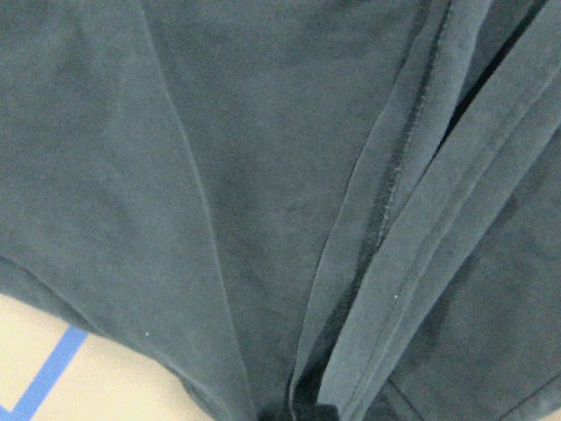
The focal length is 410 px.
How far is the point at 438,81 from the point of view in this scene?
0.178 meters

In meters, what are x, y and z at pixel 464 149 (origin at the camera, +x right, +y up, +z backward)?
(0.079, 0.026, -0.176)

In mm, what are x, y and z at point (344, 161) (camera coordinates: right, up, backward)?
(28, 22, -185)

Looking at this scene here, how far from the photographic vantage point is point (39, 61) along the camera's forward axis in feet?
0.628

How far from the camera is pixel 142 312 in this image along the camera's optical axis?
0.173 meters

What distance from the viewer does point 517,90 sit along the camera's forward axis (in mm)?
177

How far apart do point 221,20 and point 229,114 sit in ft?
0.144

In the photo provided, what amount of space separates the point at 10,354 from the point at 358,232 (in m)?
0.176

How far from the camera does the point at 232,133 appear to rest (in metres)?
0.187

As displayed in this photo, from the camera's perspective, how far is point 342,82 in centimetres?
18.6

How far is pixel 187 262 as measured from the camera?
17.7cm

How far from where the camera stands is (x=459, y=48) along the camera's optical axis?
178mm

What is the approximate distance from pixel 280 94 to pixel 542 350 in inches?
6.33

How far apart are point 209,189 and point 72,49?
9.4 cm

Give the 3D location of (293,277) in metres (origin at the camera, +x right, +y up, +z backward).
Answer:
(0.005, -0.031, -0.182)

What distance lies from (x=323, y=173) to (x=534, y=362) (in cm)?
12.2

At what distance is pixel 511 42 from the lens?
18.3 centimetres

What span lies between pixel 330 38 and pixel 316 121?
3.9 centimetres
